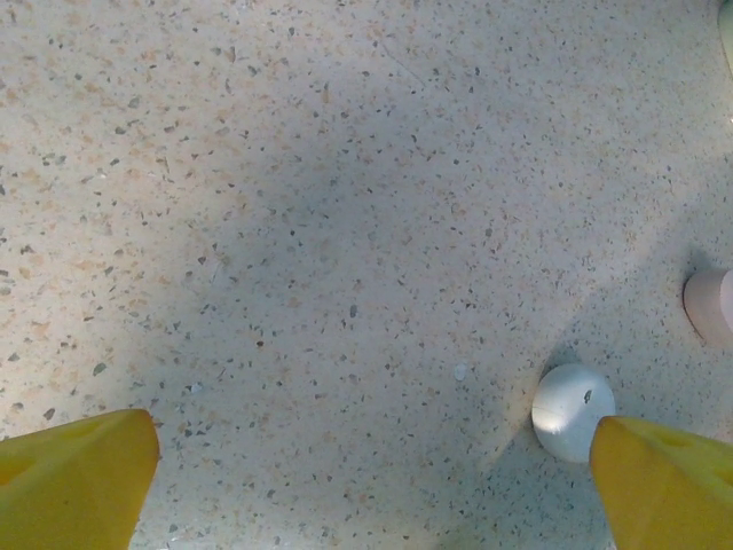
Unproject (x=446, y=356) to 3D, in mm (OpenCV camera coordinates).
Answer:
(38, 39, 211)

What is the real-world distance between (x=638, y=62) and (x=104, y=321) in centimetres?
34.6

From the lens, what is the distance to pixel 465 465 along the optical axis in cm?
21.2

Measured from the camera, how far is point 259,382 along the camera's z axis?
17.1 centimetres

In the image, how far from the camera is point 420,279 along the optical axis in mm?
207

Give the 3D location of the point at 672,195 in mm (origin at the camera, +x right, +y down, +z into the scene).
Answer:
(211, -54, 304)

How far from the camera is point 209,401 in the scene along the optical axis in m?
0.163

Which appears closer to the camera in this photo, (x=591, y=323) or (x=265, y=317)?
(x=265, y=317)

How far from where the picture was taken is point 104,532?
77 millimetres

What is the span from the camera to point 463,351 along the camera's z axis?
216 millimetres

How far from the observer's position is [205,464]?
161 mm

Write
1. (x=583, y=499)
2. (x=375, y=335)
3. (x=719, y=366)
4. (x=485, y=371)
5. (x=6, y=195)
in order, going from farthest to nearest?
(x=719, y=366), (x=583, y=499), (x=485, y=371), (x=375, y=335), (x=6, y=195)

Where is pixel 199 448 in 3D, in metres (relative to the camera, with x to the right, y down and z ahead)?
(-0.060, 0.063, 0.161)

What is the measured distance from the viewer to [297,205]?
183mm

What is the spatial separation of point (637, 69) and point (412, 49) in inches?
7.11

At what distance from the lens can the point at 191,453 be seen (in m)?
0.159

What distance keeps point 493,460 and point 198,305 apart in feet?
0.520

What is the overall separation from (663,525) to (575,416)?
16.1 cm

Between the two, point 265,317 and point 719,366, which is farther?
point 719,366

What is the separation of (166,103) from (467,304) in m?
0.156

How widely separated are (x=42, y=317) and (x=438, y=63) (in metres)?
0.199

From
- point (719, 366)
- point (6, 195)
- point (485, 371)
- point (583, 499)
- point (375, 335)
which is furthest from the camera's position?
point (719, 366)
